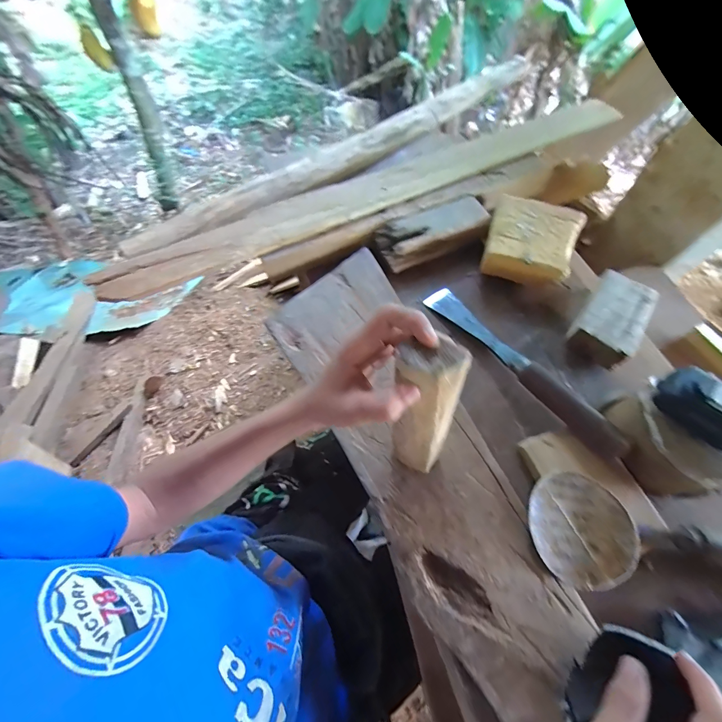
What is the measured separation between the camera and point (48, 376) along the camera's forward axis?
1.023 m

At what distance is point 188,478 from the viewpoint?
29.8cm

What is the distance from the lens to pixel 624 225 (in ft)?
2.146

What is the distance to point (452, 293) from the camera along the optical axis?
0.473 meters

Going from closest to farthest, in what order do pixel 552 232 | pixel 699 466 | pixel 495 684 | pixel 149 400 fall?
1. pixel 495 684
2. pixel 699 466
3. pixel 552 232
4. pixel 149 400

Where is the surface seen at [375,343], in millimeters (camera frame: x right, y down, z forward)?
(10, -12, 236)

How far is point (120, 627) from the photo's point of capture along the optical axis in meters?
0.181

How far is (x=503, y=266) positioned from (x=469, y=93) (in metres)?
0.436

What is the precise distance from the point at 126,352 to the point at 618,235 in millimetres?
1637

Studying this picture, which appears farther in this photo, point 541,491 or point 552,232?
point 552,232

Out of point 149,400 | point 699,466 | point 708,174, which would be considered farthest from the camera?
point 149,400

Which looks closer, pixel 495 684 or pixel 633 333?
pixel 495 684

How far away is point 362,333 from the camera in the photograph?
9.09 inches

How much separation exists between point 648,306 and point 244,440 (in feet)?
1.554

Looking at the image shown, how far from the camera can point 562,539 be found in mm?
306

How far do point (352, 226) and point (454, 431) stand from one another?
11.93 inches

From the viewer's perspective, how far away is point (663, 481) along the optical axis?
33.7 cm

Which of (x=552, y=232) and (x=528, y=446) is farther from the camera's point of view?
(x=552, y=232)

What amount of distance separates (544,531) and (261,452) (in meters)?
0.256

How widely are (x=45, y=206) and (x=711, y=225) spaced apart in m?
2.834

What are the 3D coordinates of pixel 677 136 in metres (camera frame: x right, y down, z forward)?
(0.490, -0.346, 0.532)

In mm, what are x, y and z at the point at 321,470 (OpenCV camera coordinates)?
(-60, 165, 517)

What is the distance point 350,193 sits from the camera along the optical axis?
0.505m
